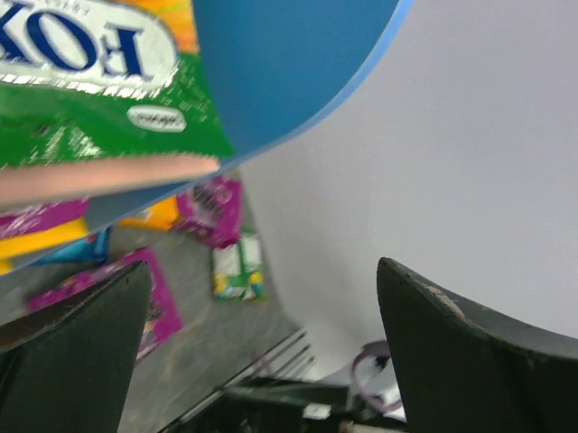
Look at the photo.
range the bag @ 31,82 to pixel 106,383:
9.0 cm
the bag @ 31,82 distance from viewpoint:
11.2 cm
pixel 316,41 ↔ pixel 473,17 distance:
63.1 cm
